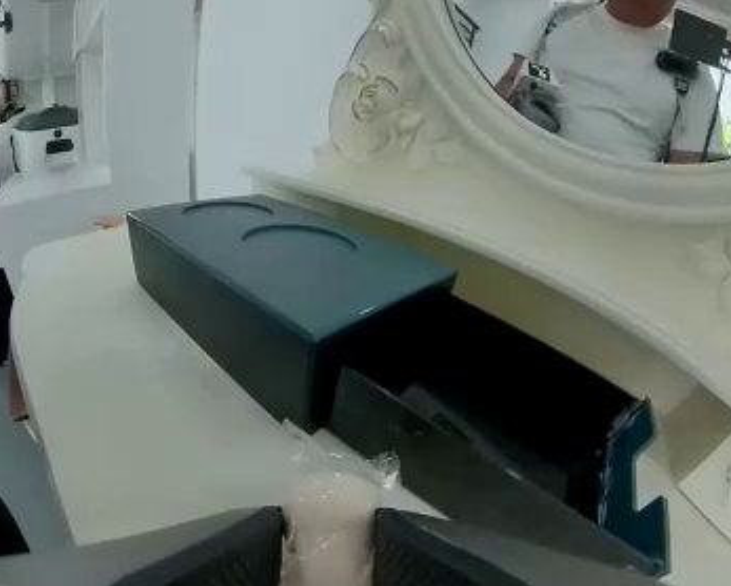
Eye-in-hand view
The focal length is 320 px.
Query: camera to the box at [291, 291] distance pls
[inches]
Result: 6.2
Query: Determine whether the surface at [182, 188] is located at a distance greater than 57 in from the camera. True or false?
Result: False.
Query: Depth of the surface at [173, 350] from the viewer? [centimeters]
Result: 19.8
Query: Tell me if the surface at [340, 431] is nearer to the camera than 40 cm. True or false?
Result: True.
